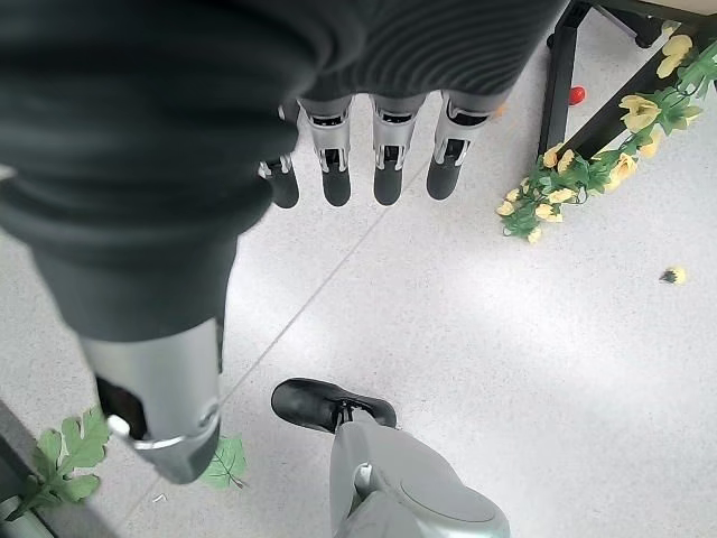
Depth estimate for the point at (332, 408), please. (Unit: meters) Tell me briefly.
0.54 m from the camera.
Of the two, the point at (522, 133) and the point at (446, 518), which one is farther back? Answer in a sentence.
The point at (522, 133) lies farther out.
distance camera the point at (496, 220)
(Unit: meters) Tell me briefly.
0.66 m.
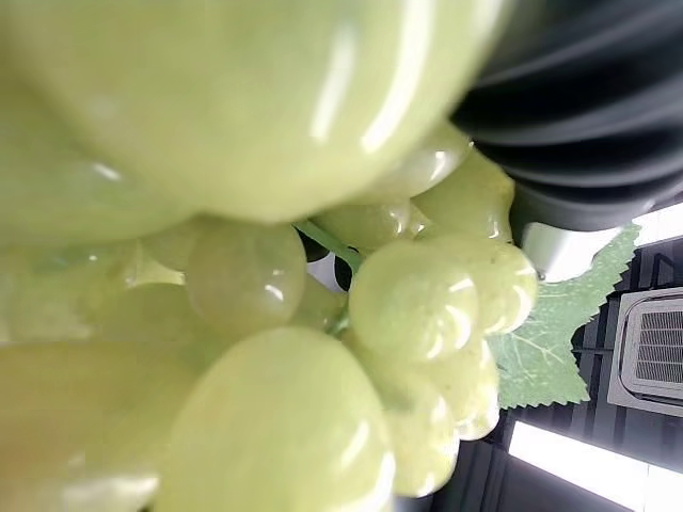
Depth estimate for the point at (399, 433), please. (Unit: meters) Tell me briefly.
0.06 m from the camera.
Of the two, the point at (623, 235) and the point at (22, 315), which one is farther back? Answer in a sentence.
The point at (623, 235) lies farther out.
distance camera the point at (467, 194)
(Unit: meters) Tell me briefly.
0.09 m.
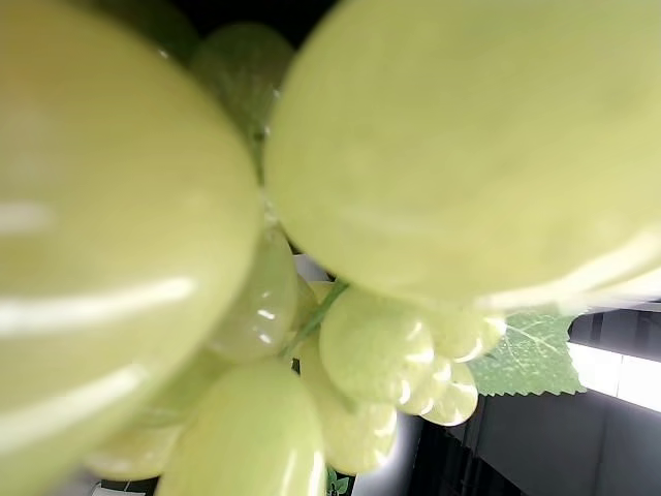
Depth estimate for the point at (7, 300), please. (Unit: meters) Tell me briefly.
0.05 m from the camera.
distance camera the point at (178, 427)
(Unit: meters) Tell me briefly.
0.06 m.
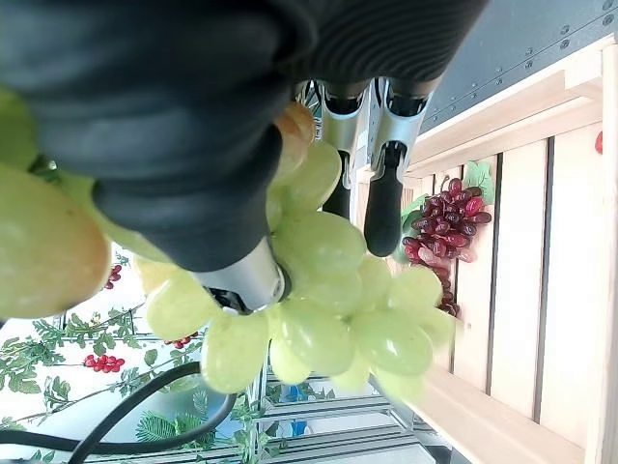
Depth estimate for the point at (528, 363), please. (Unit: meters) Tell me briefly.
0.38 m from the camera.
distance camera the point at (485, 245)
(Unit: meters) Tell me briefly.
0.46 m.
